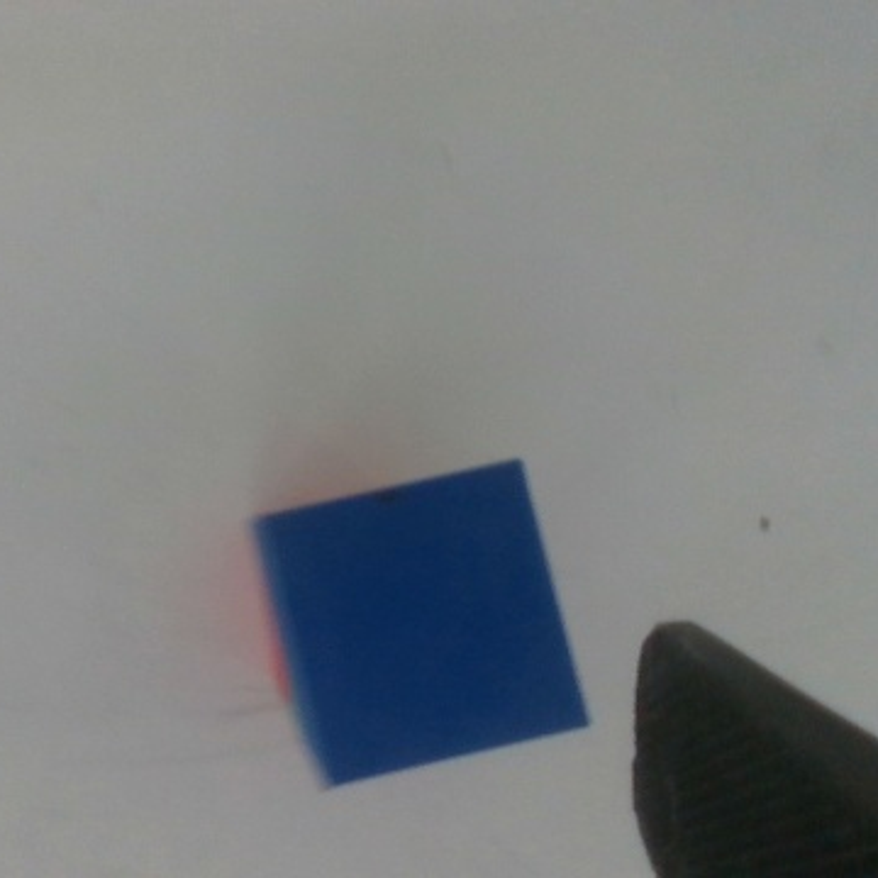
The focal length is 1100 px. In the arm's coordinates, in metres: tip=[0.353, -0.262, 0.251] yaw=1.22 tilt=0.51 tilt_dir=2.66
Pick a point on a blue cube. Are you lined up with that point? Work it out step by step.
Blue cube: at (420, 630)
Where the gripper would land: (254, 627)
Gap right in the picture ≈ 0.030 m
Gap up in the picture ≈ 0.003 m
Picture right, in the arm's axes = (cos(yaw), sin(yaw)) = (cos(1.22), sin(1.22)) = (0.344, 0.939)
Picture up, in the arm's axes = (-sin(yaw), cos(yaw)) = (-0.939, 0.344)
Move = gap right · picture right + gap up · picture up = 0.030 · (0.344, 0.939) + 0.003 · (-0.939, 0.344) = (0.008, 0.029) m
New position = tip + move = (0.353, -0.262) + (0.008, 0.029) = (0.361, -0.233) m
Length of the move = √(0.008² + 0.029²) = 0.030 m
Lined up (within 0.02 m)? 0.030 ≥ 0.02, so no
